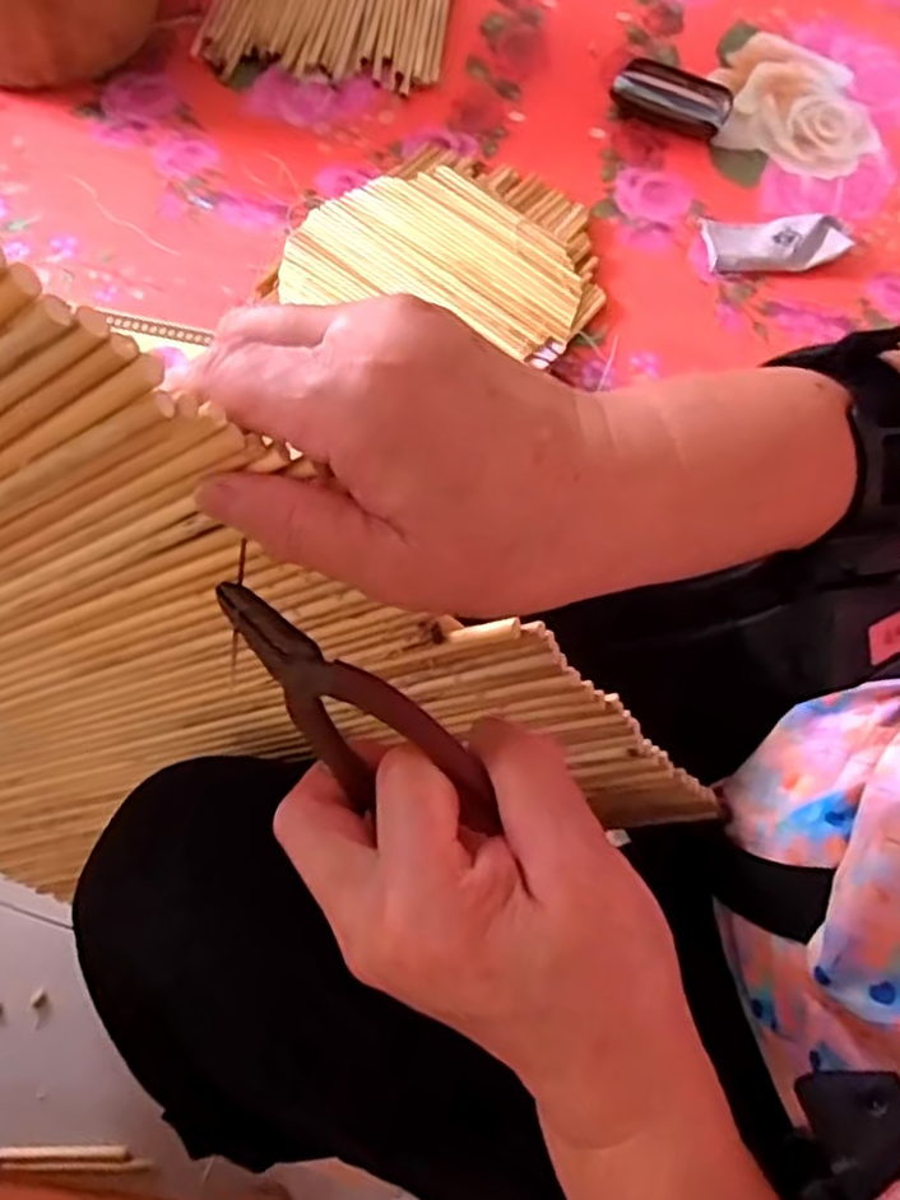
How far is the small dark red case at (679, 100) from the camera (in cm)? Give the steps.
Opposite edges: (614, 78), (728, 117)
Physical span ≈ 16.5 cm
Span in the image = √((728 − 614)² + (117 − 78)²) = 120 px
Focal length ≈ 850 px
Distance = focal length × physical span / span in the image = 850 × 16.5 / 120 = 116.9 cm
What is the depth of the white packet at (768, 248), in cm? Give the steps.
Opposite edges: (706, 251), (854, 241)
Physical span ≈ 18.7 cm
Span in the image = √((854 − 706)² + (251 − 241)²) = 148 px
Distance = focal length × physical span / span in the image = 850 × 18.7 / 148 = 107.4 cm
